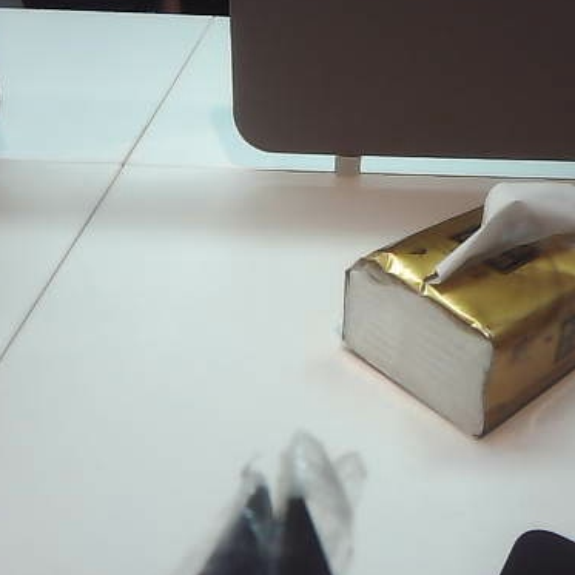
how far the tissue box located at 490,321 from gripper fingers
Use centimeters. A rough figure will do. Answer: 24 centimeters.
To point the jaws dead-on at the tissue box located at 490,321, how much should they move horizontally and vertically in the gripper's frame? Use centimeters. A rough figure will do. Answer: Right by 8 centimeters; down by 11 centimeters.
